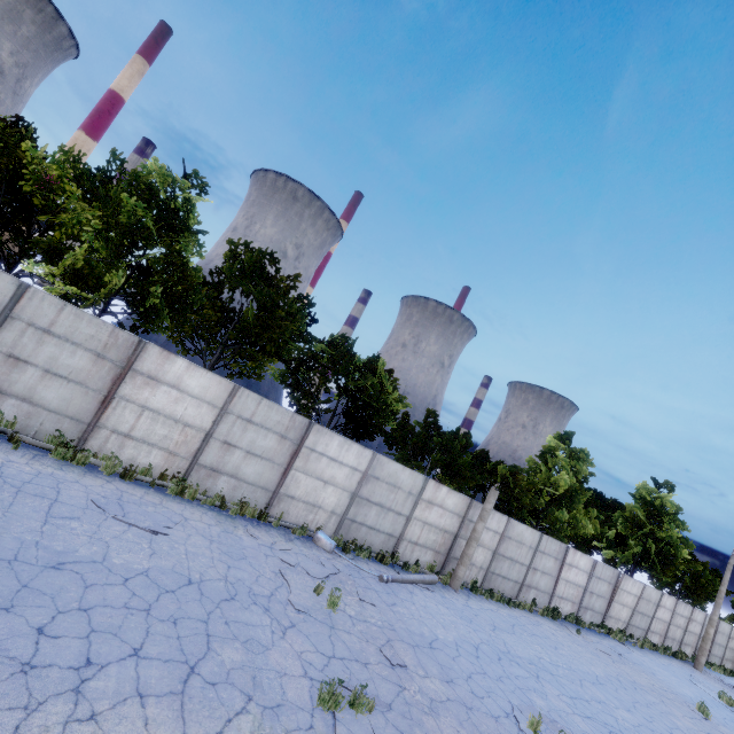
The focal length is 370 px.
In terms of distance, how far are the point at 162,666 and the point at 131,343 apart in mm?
8458

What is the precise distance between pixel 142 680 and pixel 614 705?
15217mm

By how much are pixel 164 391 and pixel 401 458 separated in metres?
14.5

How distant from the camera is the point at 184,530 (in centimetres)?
941

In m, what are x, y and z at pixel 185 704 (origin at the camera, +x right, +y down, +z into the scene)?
(-2.46, 4.58, 4.97)

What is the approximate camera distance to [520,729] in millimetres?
8266

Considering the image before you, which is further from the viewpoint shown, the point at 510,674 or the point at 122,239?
the point at 122,239

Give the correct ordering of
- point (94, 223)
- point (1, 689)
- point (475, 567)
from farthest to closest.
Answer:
point (475, 567)
point (94, 223)
point (1, 689)

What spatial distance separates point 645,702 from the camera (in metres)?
14.1

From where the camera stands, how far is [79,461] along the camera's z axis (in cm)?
989

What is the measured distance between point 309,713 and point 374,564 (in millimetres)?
8464

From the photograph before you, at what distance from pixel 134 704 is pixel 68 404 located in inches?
337

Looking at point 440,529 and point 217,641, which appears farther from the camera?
point 440,529

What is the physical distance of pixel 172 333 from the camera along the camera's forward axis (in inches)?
579

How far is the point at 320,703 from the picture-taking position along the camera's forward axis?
6078 millimetres

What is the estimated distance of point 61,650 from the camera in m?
4.84

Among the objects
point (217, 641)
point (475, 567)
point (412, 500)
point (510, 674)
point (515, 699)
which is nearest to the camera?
point (217, 641)

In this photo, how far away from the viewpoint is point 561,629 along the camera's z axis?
18.5 m

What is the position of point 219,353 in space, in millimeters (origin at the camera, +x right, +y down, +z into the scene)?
(-6770, -606, 16859)

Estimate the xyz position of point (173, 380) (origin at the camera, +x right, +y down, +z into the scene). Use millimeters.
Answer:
(-6068, 414, 11523)

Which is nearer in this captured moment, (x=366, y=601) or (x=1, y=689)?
(x=1, y=689)

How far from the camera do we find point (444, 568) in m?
17.0

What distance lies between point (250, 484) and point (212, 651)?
22.8ft
